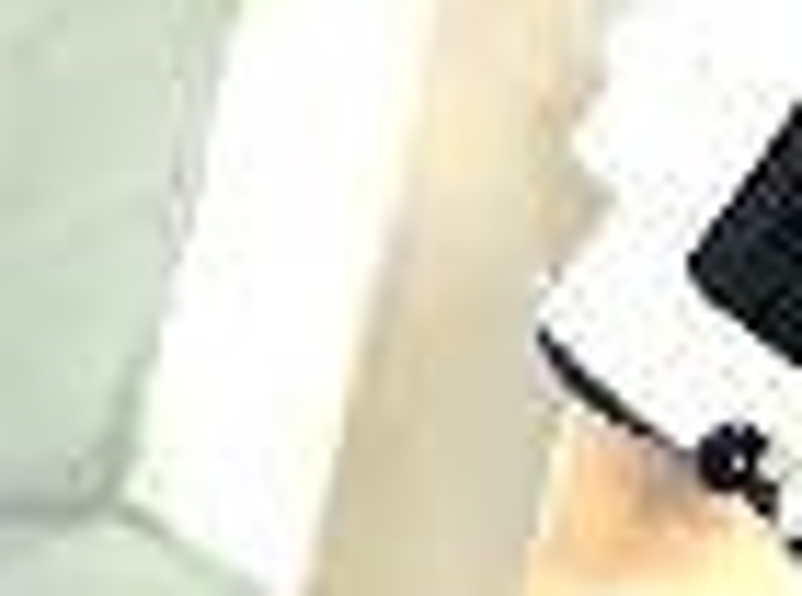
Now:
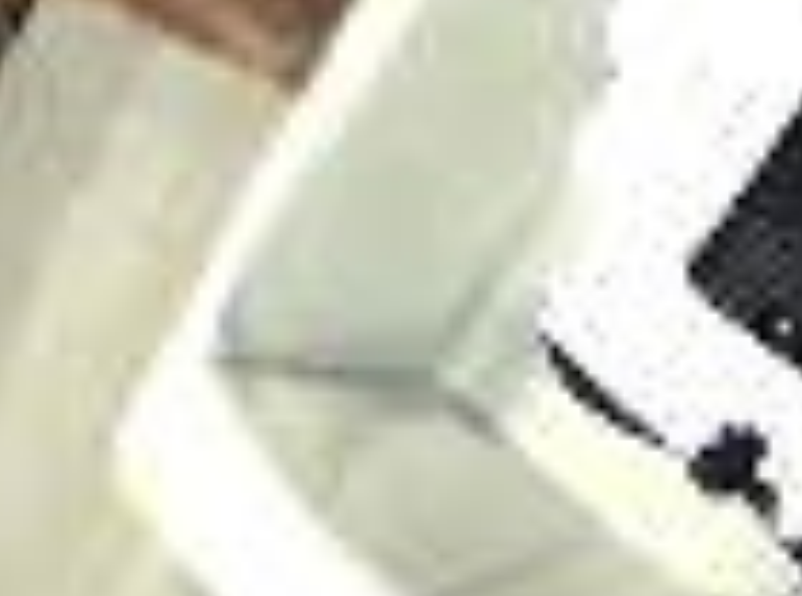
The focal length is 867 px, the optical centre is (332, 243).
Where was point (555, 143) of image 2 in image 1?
[139, 283]
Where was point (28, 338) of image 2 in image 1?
out of view
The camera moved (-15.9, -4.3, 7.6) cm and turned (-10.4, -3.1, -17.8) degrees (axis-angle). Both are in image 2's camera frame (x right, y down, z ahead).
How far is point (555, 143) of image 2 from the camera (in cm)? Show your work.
Match in image 1: (139, 283)
Lens distortion: small
Corrected for the turn = (139, 283) rotated by (10.4, 3.1, 17.8) degrees = (206, 74)
Parallax in x = 206 - 555 = -349 px
Pixels from centre = 206 - 332 = -126 px
Depth = (focal length * move right - pixels from centre * move ahead) / parallax = (867 * (-15.9) - (-126) * 7.6) / (-349) = (-13785.3 - (-957.6)) / (-349) = -12827.7 / (-349) = 36.8 cm
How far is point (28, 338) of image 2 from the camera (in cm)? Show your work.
Match in image 1: out of view, so can't triangulate
Depth by eye ≈ 190.6 cm
